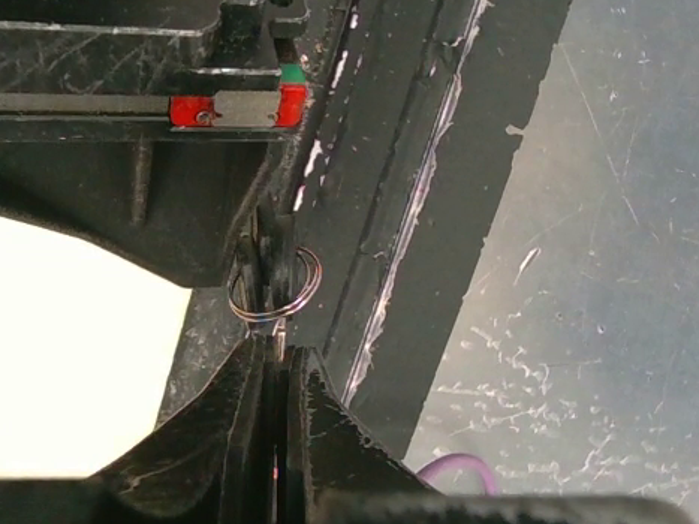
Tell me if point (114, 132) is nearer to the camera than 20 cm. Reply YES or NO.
YES.
